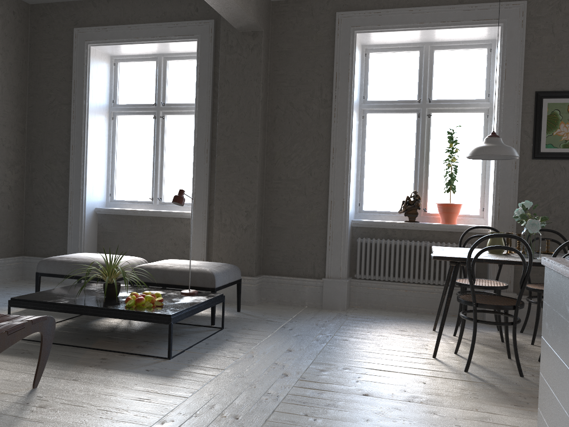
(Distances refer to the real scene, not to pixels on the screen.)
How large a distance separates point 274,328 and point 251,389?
136 cm

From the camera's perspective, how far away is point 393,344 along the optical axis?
3767 mm

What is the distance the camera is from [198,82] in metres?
5.30

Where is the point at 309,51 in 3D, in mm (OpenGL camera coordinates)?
(35, 1647, -5022)

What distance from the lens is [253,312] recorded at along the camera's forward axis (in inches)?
185

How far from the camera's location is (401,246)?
4.92m

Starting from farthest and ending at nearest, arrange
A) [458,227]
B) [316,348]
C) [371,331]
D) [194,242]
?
[194,242]
[458,227]
[371,331]
[316,348]

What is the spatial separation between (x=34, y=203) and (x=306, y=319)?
146 inches

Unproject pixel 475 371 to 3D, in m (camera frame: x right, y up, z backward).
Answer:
(1.11, -1.03, -3.23)

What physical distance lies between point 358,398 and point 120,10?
4994 millimetres

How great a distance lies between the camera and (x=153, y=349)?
135 inches

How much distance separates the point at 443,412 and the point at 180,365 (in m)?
1.61

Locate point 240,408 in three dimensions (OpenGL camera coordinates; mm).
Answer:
(-330, -992, -2506)

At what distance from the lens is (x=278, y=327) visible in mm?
4146

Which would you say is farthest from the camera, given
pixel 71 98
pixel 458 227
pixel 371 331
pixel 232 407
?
pixel 71 98

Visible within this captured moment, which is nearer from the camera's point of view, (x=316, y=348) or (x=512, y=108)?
(x=316, y=348)

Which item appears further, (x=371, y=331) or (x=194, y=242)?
(x=194, y=242)

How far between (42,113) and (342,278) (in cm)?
406

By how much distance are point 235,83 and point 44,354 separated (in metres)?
3.20

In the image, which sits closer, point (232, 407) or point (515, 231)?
point (232, 407)

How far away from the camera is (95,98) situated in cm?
580

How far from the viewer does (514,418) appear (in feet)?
8.26

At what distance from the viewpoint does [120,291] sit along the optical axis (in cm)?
394
